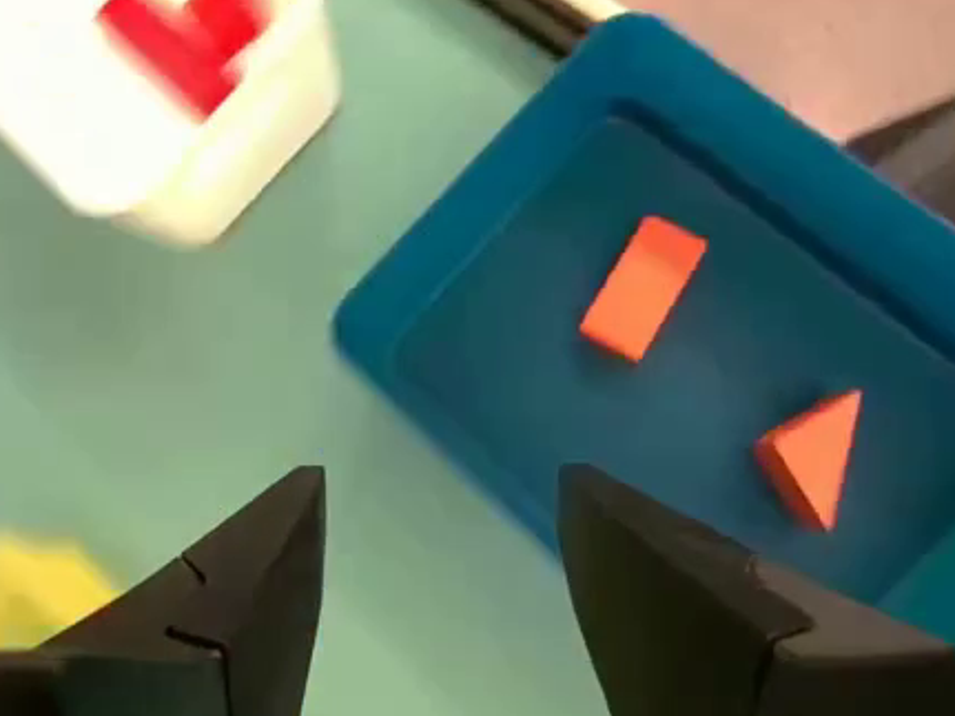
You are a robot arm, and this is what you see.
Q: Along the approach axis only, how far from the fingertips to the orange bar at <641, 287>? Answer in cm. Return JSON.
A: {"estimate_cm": 22.4}
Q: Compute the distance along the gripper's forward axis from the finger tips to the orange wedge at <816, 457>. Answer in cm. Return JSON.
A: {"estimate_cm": 16.5}
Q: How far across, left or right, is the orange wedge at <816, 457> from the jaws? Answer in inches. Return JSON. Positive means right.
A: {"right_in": 6.4}
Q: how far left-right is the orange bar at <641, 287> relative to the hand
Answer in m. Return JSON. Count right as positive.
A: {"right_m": 0.102}
